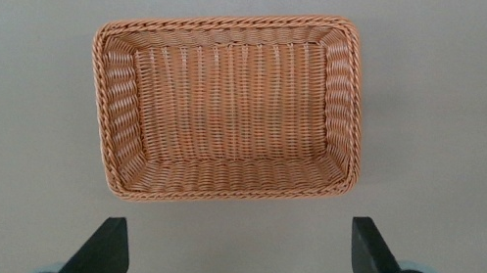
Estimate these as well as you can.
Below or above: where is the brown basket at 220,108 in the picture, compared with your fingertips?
above
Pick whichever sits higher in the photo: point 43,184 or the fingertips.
point 43,184
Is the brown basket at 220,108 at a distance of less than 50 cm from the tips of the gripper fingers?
yes
